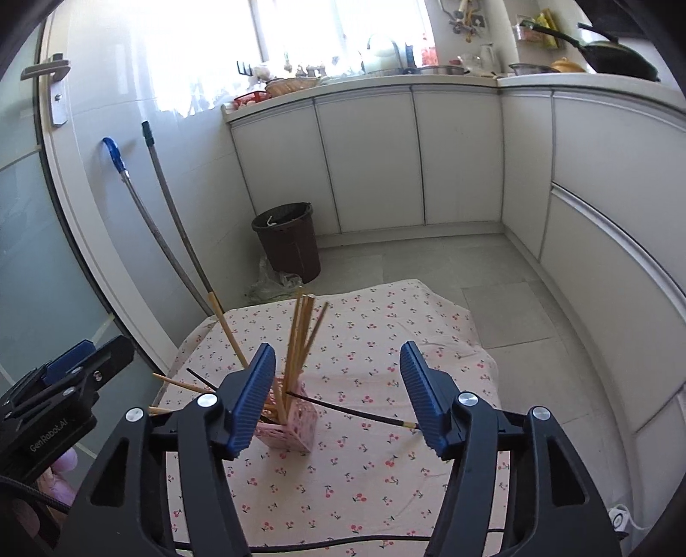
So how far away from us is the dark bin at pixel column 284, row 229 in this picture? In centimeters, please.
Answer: About 96.3cm.
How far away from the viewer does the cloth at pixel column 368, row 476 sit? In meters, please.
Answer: About 0.276m.
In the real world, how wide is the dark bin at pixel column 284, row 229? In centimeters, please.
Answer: About 21.3cm.
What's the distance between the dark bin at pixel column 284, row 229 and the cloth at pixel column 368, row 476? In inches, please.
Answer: About 33.8in.
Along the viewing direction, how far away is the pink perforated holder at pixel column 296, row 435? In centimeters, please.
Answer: About 28.5cm.
